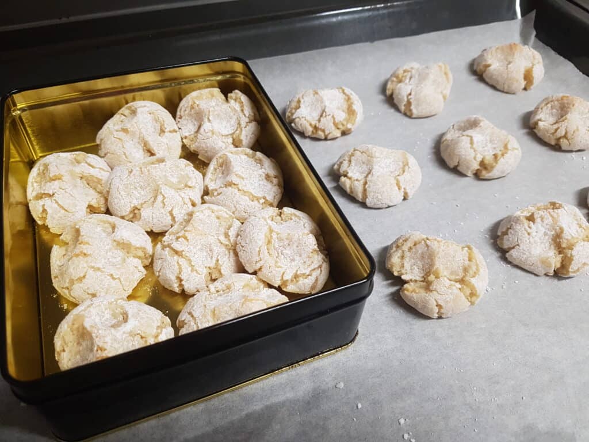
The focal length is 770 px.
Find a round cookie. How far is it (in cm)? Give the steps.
Location: (107, 330)
Endpoints: (53, 343), (167, 317)
Span in pixels = √((167 - 53)² + (343 - 317)²) = 117 px
Real span ≈ 4.8 cm
Distance = focal length × real span / span in pixels = 770 × 4.8 / 117 = 31.6 cm
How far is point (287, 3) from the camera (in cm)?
47.0
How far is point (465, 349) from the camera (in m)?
0.350
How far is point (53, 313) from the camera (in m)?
0.349
